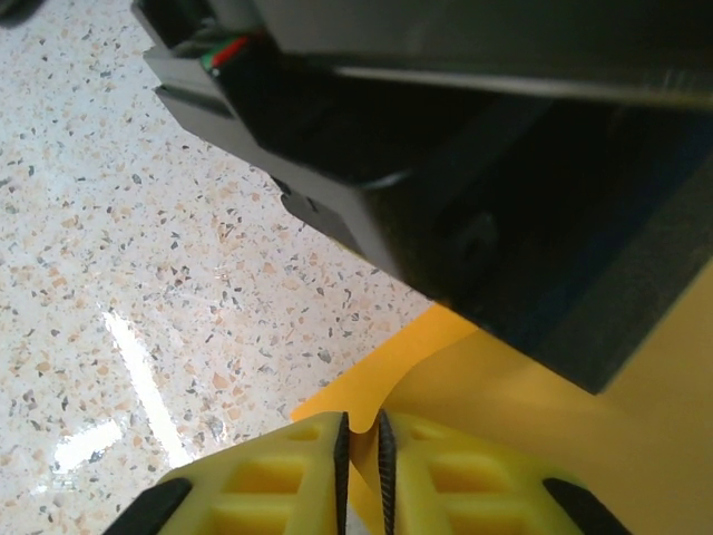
Which of these is closer to the viewer: the surface at column 224, row 222 or the surface at column 294, row 464?
surface at column 294, row 464

Depth to the surface at column 203, row 339, please. I need it in inches.
5.4

Looking at this photo, what's the depth of the surface at column 246, row 173 in inches?
6.0

